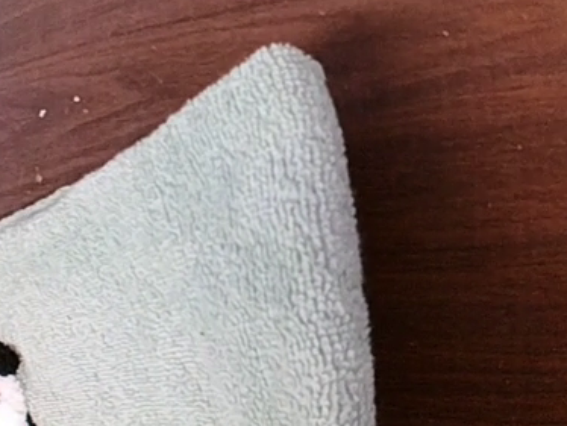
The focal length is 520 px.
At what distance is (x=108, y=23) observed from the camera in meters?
0.173

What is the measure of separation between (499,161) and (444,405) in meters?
0.062

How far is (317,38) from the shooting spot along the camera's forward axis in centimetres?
13.6

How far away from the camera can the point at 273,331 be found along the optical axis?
4.57 inches

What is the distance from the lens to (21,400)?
172mm

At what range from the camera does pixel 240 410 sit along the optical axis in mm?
123

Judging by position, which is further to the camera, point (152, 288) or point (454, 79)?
point (152, 288)

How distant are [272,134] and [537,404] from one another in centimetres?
9.1

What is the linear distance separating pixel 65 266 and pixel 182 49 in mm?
78

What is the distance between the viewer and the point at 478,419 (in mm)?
114

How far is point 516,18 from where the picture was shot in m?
0.112

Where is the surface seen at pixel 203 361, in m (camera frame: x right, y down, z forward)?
(-0.021, 0.039, 0.131)

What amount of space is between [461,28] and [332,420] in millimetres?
97

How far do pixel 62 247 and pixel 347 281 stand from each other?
99mm

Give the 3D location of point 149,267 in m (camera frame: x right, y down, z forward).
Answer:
(-0.038, 0.015, 0.140)

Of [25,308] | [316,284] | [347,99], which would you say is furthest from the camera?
[25,308]

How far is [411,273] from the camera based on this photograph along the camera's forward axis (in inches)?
4.84

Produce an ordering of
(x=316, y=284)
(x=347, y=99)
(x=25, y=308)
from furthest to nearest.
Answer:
(x=25, y=308) → (x=347, y=99) → (x=316, y=284)

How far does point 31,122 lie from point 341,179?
0.476 ft

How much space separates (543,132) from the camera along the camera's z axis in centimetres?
10.9

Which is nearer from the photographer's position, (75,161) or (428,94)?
(428,94)

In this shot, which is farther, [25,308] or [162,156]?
[25,308]

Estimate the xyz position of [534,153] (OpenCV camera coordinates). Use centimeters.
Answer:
(5.8, -1.4, 11.0)
